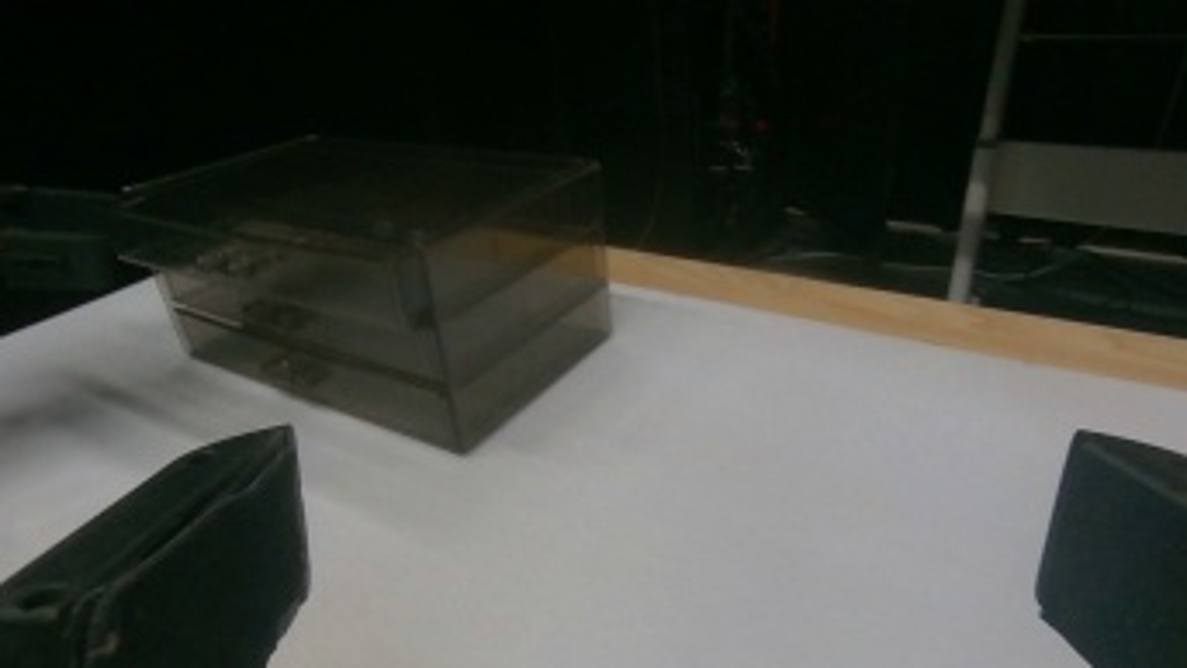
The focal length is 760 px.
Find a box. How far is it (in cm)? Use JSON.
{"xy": [382, 268], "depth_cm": 31.1}
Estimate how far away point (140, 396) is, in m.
0.429
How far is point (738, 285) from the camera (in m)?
0.524
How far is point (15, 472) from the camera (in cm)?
37.6
